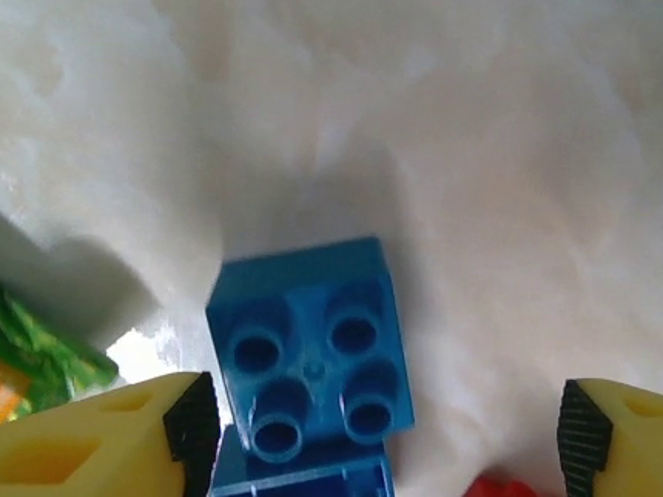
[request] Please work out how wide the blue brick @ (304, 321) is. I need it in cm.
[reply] Just about 3.0 cm.
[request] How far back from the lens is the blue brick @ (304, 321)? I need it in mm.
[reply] Its depth is about 102 mm.
